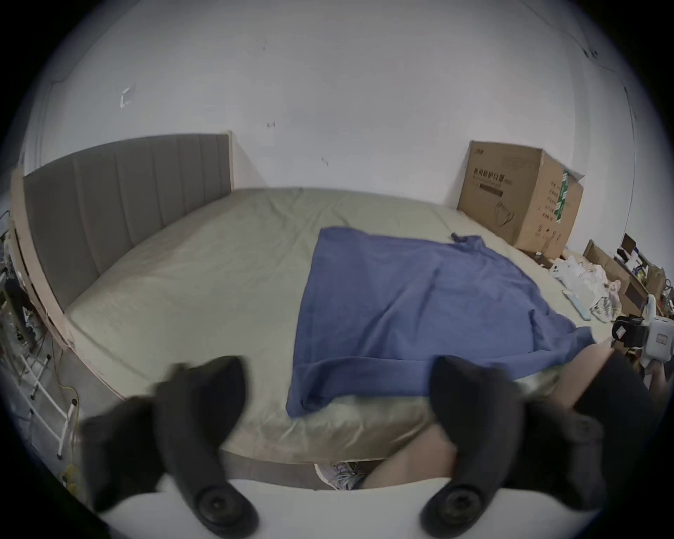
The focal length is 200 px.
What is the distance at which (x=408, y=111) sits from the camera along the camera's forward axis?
0.88 metres

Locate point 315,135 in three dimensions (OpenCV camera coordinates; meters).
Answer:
(-0.129, -0.780, 0.986)

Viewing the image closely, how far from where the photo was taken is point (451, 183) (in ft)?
3.68

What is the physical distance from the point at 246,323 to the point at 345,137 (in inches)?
44.59

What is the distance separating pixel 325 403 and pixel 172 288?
0.34 meters

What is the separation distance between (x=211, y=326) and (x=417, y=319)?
0.31 m

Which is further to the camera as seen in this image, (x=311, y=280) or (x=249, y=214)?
(x=249, y=214)

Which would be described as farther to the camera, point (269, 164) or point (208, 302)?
point (269, 164)

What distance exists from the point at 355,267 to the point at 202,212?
0.71m

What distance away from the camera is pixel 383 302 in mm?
320

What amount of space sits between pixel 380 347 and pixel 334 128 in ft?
3.83

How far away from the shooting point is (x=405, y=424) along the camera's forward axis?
16.0 centimetres

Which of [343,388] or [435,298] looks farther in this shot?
[435,298]

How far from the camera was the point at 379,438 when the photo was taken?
14.9 cm

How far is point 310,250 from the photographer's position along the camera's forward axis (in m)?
0.46

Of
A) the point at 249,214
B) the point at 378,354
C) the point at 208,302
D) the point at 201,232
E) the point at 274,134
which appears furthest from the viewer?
the point at 274,134

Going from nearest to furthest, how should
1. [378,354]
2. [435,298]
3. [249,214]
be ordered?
[378,354], [435,298], [249,214]

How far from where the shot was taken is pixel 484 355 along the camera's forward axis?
9.00 inches

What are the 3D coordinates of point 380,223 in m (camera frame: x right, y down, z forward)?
(0.149, -0.163, 0.664)

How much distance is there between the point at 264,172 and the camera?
1090 mm

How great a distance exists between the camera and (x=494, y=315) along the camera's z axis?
0.994ft

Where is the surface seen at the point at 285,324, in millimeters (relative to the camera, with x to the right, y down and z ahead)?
(-72, 76, 268)

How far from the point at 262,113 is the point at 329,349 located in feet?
4.22
